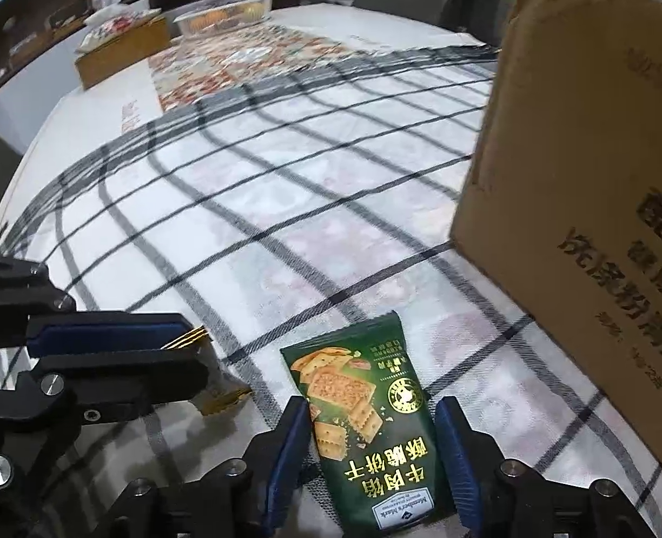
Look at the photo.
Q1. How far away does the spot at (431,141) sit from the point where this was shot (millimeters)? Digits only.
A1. 241

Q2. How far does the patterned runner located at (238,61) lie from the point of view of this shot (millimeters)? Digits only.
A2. 428

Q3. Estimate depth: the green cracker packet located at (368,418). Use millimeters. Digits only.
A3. 109

